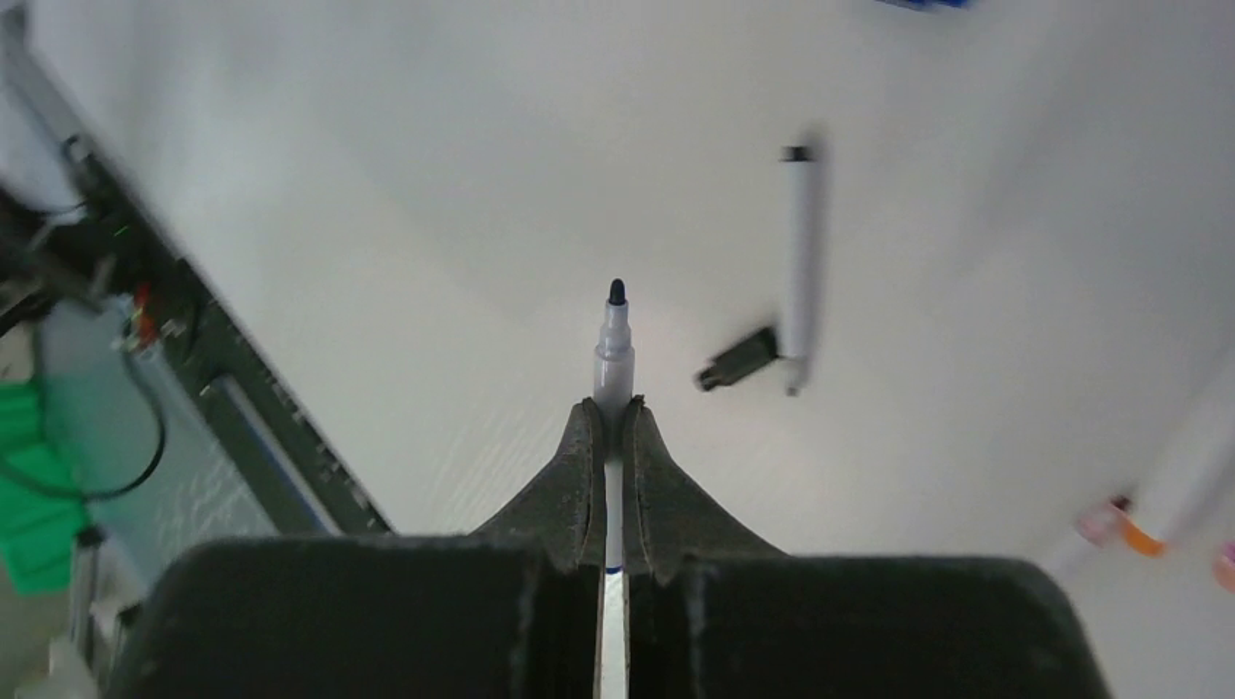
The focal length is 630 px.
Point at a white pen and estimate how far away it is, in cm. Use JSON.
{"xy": [795, 328], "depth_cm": 22.0}
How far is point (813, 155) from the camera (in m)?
0.209
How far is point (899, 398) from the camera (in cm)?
21.0
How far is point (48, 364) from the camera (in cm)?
74.7
